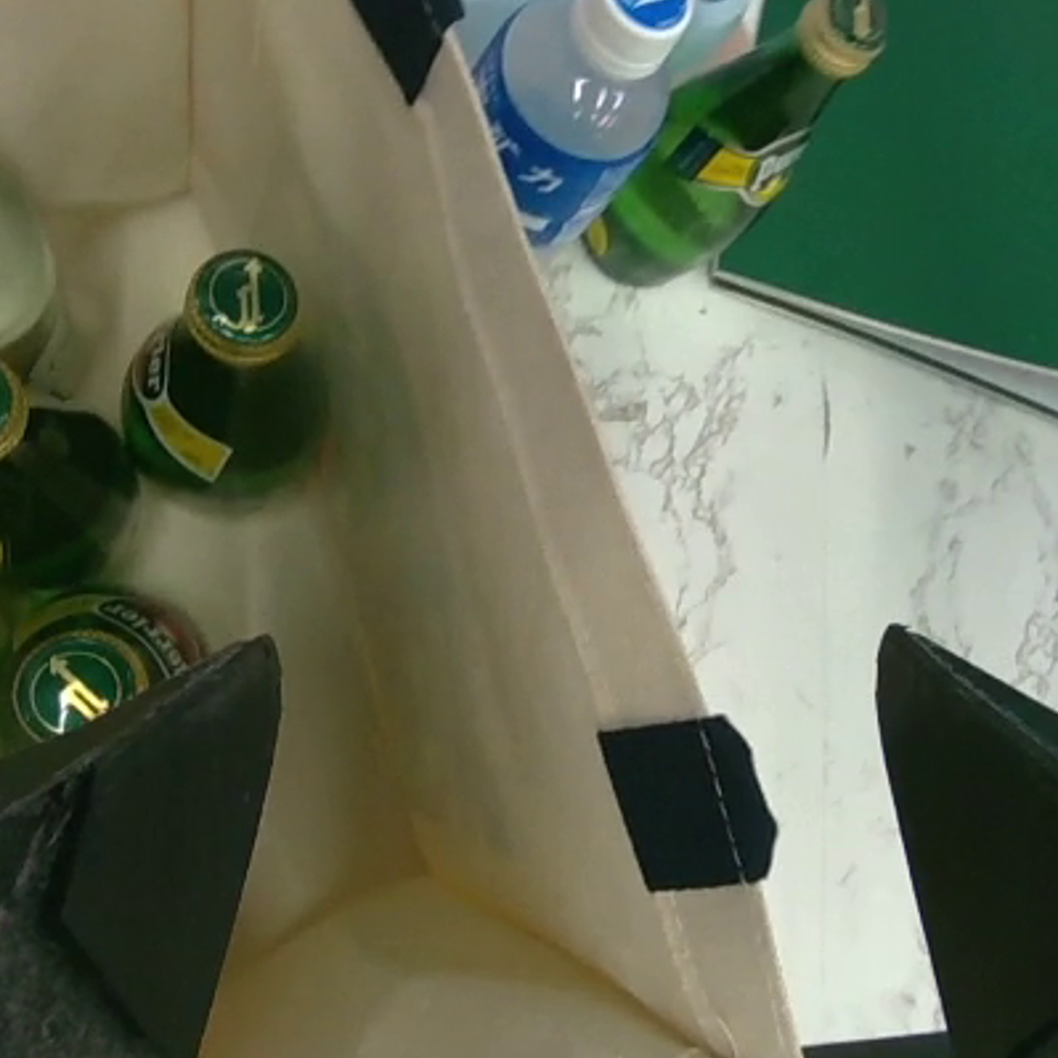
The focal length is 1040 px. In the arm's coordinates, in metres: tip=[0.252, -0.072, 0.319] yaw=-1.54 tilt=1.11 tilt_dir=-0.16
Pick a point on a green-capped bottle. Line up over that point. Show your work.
Green-capped bottle: at (226, 396)
Where the gripper would land: (314, 712)
Gap right in the picture: about -0.046 m
Gap up in the picture: about 0.084 m
Picture right, in the arm's axes = (cos(yaw), sin(yaw)) = (cos(-1.54), sin(-1.54)) = (0.031, -1.000)
Picture up, in the arm's axes = (-sin(yaw), cos(yaw)) = (1.000, 0.031)
Move = gap right * picture right + gap up * picture up = -0.046 * (0.031, -1.000) + 0.084 * (1.000, 0.031) = (0.083, 0.049) m
New position = tip + move = (0.252, -0.072) + (0.083, 0.049) = (0.335, -0.023) m
Length of the move = sqrt(0.083^2 + 0.049^2) = 0.096 m
Lined up before moving (within 0.02 m)? 0.096 >= 0.02, so no
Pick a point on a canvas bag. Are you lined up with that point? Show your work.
Canvas bag: at (491, 966)
Where the gripper would land: (314, 712)
Gap right in the picture: about 0.034 m
Gap up in the picture: about -0.073 m
Picture right, in the arm's axes = (cos(yaw), sin(yaw)) = (cos(-1.54), sin(-1.54)) = (0.031, -1.000)
Picture up, in the arm's axes = (-sin(yaw), cos(yaw)) = (1.000, 0.031)
Move = gap right * picture right + gap up * picture up = 0.034 * (0.031, -1.000) + (-0.073) * (1.000, 0.031) = (-0.072, -0.036) m
New position = tip + move = (0.252, -0.072) + (-0.072, -0.036) = (0.180, -0.108) m
Length of the move = sqrt((-0.072)^2 + (-0.036)^2) = 0.080 m
Lined up (within 0.02 m)? 0.080 >= 0.02, so no
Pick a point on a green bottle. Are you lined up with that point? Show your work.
Green bottle: at (738, 125)
Where the gripper would land: (314, 712)
Gap right in the picture: about 0.128 m
Gap up in the picture: about 0.215 m
Picture right, in the arm's axes = (cos(yaw), sin(yaw)) = (cos(-1.54), sin(-1.54)) = (0.031, -1.000)
Picture up, in the arm's axes = (-sin(yaw), cos(yaw)) = (1.000, 0.031)
Move = gap right * picture right + gap up * picture up = 0.128 * (0.031, -1.000) + 0.215 * (1.000, 0.031) = (0.219, -0.121) m
New position = tip + move = (0.252, -0.072) + (0.219, -0.121) = (0.471, -0.193) m
Length of the move = sqrt(0.219^2 + (-0.121)^2) = 0.250 m
Lined up (within 0.02 m)? 0.250 >= 0.02, so no
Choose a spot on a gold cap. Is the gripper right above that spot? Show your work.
Gold cap: at (844, 19)
Where the gripper would land: (314, 712)
Gap right in the picture: about 0.136 m
Gap up in the picture: about 0.222 m
Picture right, in the arm's axes = (cos(yaw), sin(yaw)) = (cos(-1.54), sin(-1.54)) = (0.031, -1.000)
Picture up, in the arm's axes = (-sin(yaw), cos(yaw)) = (1.000, 0.031)
Move = gap right * picture right + gap up * picture up = 0.136 * (0.031, -1.000) + 0.222 * (1.000, 0.031) = (0.226, -0.129) m
New position = tip + move = (0.252, -0.072) + (0.226, -0.129) = (0.478, -0.201) m
Length of the move = sqrt(0.226^2 + (-0.129)^2) = 0.260 m
Lined up (within 0.02 m)? 0.260 >= 0.02, so no
